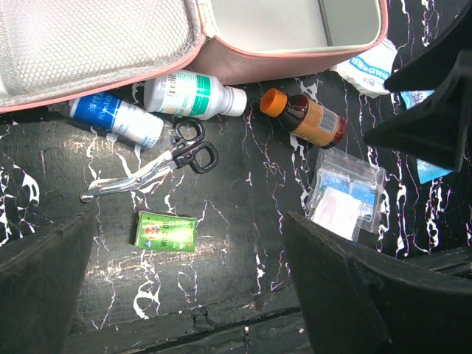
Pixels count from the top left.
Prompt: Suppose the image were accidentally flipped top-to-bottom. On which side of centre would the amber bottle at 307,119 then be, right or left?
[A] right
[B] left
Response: A

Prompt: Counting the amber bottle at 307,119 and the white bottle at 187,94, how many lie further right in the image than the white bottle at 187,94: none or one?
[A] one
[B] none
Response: A

